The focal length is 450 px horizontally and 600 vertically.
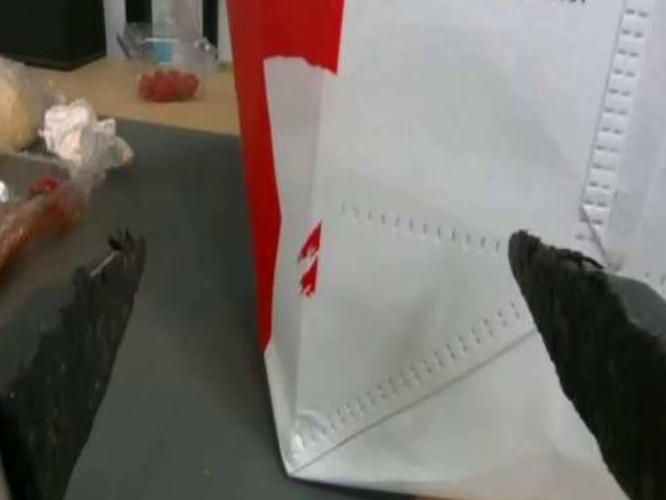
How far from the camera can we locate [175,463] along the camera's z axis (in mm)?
198

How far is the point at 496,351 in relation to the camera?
6.83 inches

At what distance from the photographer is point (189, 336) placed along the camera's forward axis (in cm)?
26.0

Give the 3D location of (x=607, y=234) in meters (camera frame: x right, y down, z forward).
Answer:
(0.092, -0.004, 0.158)

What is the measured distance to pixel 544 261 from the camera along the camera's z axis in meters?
0.117

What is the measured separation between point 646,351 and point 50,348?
0.112 meters

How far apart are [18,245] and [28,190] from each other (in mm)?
65

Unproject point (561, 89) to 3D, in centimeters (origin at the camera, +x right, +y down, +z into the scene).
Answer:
(7.2, -3.8, 14.9)

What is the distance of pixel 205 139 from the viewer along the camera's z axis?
1.626ft

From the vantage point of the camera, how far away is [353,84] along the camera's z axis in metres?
0.155

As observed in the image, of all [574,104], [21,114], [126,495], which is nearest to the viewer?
[574,104]

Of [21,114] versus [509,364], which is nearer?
[509,364]

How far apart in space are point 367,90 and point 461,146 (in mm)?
35

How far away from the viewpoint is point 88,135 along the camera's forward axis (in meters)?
0.372

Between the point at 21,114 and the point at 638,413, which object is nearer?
the point at 638,413

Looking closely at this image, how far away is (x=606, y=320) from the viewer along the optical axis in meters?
0.097

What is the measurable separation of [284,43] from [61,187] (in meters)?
0.235

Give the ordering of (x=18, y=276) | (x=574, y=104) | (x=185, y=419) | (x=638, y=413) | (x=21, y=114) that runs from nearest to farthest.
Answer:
(x=638, y=413), (x=574, y=104), (x=185, y=419), (x=18, y=276), (x=21, y=114)

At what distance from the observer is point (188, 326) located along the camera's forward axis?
265 millimetres

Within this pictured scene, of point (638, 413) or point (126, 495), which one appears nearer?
point (638, 413)

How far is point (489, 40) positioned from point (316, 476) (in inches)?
5.79

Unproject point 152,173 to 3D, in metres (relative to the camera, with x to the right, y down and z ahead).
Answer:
(-0.173, -0.054, 0.413)

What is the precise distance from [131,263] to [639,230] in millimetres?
161
